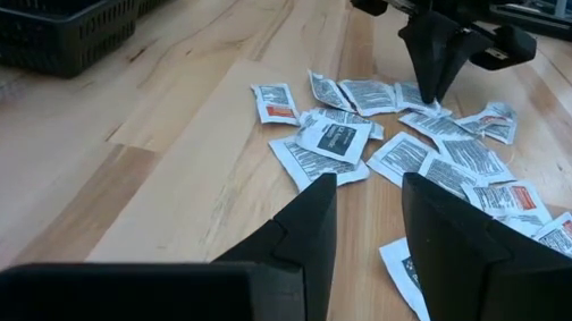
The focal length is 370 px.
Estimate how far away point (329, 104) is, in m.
0.312
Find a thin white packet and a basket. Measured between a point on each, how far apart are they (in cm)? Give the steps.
Thin white packet: pixel (370, 94), depth ≈ 33.8 cm
Basket: pixel (57, 27), depth ≈ 23.9 cm
Difference in the image plane ≈ 21.7 cm
Depth difference = 33.8 − 23.9 = 9.9 cm
Total distance = √(difference in the image plane² + depth difference²) = √(21.7² + 9.9²) = 23.9 cm
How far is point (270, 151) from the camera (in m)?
0.255
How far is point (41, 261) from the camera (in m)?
0.169
